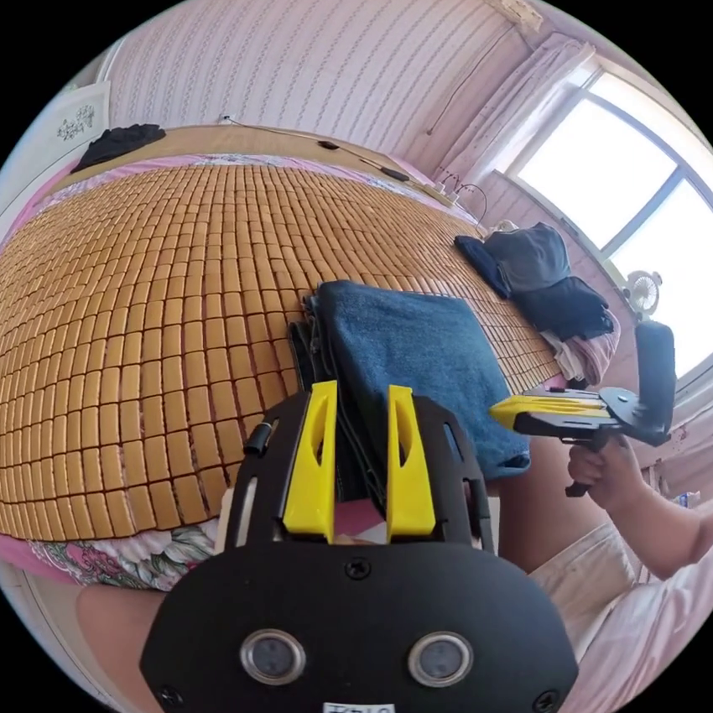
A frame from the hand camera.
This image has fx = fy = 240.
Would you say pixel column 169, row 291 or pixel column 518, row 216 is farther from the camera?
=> Pixel column 518, row 216
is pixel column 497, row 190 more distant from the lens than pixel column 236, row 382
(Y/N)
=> Y
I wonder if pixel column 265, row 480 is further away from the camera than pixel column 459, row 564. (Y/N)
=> Y
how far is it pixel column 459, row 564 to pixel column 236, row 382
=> Approximately 25.1 centimeters
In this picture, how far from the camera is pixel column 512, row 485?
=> Approximately 33.0 centimeters
